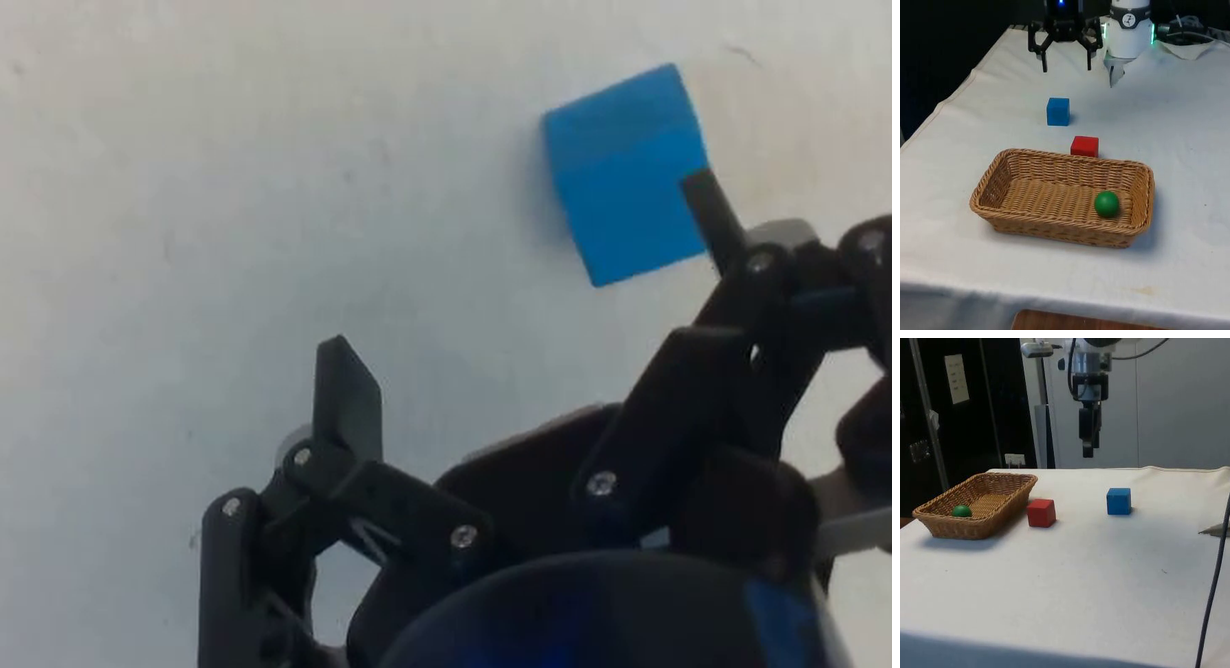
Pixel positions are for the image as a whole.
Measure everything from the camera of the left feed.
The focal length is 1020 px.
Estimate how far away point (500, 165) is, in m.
0.39
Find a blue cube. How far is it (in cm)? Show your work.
Position in the image: (625, 173)
Opposite edges: (603, 90), (664, 264)
Size in pixels = √((664 − 603)² + (264 − 90)²) = 184 px
Real size ≈ 6.7 cm
Distance = focal length × real size ÷ size in pixels = 1020 × 6.7 ÷ 184 = 37.1 cm
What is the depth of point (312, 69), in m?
0.37
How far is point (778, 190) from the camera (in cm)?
39.4
